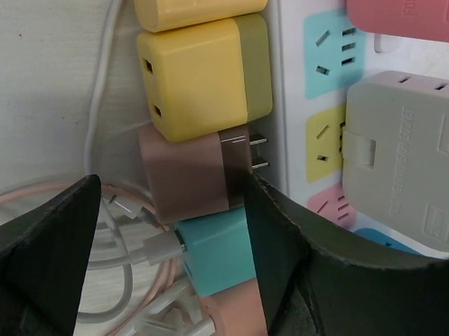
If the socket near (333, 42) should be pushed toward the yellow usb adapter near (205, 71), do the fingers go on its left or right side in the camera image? right
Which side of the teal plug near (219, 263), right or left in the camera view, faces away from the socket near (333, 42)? left
